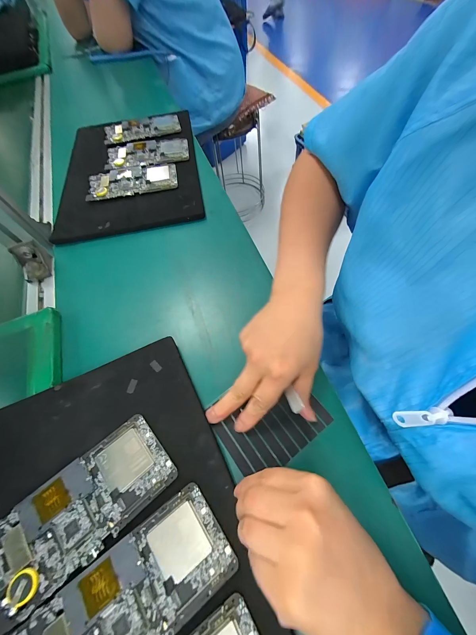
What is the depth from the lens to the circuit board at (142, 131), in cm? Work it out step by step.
Opposite edges: (105, 135), (180, 122)
Physical size across the view ≈ 16.1 cm
Size in the image = √((180 − 105)² + (135 − 122)²) = 76 px
Focal length ≈ 250 px
Depth = focal length × physical size ÷ size in the image = 250 × 16.1 ÷ 76 = 53.0 cm
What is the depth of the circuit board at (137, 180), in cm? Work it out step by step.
Opposite edges: (88, 189), (177, 175)
Physical size across the view ≈ 16.2 cm
Size in the image = √((177 − 88)² + (189 − 175)²) = 90 px
Depth = focal length × physical size ÷ size in the image = 250 × 16.2 ÷ 90 = 45.0 cm
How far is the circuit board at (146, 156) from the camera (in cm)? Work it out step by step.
Opposite edges: (108, 157), (188, 149)
Physical size across the view ≈ 15.9 cm
Size in the image = √((188 − 108)² + (157 − 149)²) = 80 px
Depth = focal length × physical size ÷ size in the image = 250 × 15.9 ÷ 80 = 49.7 cm
